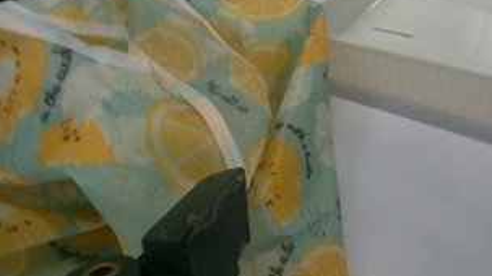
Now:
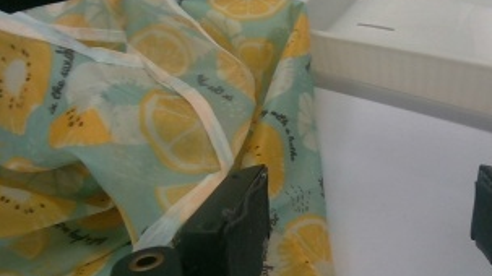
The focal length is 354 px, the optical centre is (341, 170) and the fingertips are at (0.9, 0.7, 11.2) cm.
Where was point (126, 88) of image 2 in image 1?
[131, 96]
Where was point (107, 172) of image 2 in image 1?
[107, 197]
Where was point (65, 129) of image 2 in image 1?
[59, 143]
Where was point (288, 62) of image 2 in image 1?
[305, 70]
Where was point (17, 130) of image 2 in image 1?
[3, 137]
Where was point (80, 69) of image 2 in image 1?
[79, 72]
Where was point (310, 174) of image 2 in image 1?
[327, 194]
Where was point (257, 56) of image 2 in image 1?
[270, 60]
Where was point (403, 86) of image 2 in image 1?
[422, 98]
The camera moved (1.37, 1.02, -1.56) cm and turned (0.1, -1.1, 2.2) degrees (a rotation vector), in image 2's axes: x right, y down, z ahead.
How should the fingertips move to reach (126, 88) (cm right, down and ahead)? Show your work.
In image 1: (131, 96)
Lens distortion: small, but the shift is too small to rely on once the turn is undone
Depth by eye ≈ 14.2 cm
Right of the camera = (x − centre x) × depth / focal length = (126 − 341) × 14.2 / 354 = -8.6 cm
Down from the camera = (y − centre y) × depth / focal length = (88 − 170) × 14.2 / 354 = -3.3 cm
From the fingertips = (right, down, depth) − fingertips = (-8.6, -3.3, 14.2) − (0.9, 0.7, 11.2) = (-9.5, -4.0, 3.0) cm
If I closed now, would that point be between the fingertips? no
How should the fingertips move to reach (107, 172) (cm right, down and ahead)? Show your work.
In image 1: (107, 197)
Lens distortion: small
Without the rotation = (107, 197) rotated by (-0.1, 1.1, -2.2) degrees = (118, 206)
Shift in y = 206 − 172 = 34 px
Pixels from centre = 206 − 170 = 36 px
Depth = (focal length × move down − pixels from centre × move ahead) / shift = (354 × 1.02 − 36 × (-1.56)) / 34 = (361.08 − (-56.16)) / 34 = 417.24 / 34 = 12.3 cm
Right of the camera = (x − centre x) × depth / focal length = (107 − 341) × 12.3 / 354 = -8.1 cm
Down from the camera = (y − centre y) × depth / focal length = (172 − 170) × 12.3 / 354 = 0.1 cm
From the fingertips = (right, down, depth) − fingertips = (-8.1, 0.1, 12.3) − (0.9, 0.7, 11.2) = (-9.0, -0.6, 1.1) cm
If I closed now, would that point be between the fingertips? no
